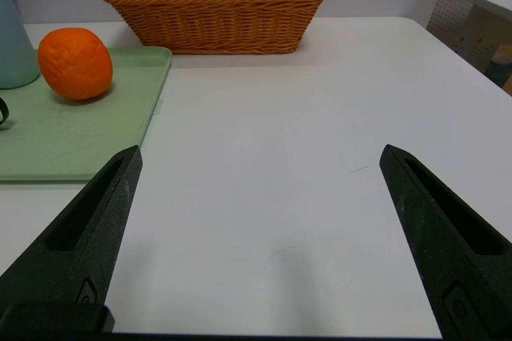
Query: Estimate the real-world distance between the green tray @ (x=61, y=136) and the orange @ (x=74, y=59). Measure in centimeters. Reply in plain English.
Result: Between the green tray @ (x=61, y=136) and the orange @ (x=74, y=59), the distance is 7.9 centimeters.
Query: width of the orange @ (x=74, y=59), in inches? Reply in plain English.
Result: For the orange @ (x=74, y=59), the width is 2.8 inches.
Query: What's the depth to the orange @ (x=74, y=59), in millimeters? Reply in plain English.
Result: The z-distance from the camera to the orange @ (x=74, y=59) is 316 millimeters.
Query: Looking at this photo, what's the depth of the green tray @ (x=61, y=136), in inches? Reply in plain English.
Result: The green tray @ (x=61, y=136) lies at roughly 12.3 inches from the camera.
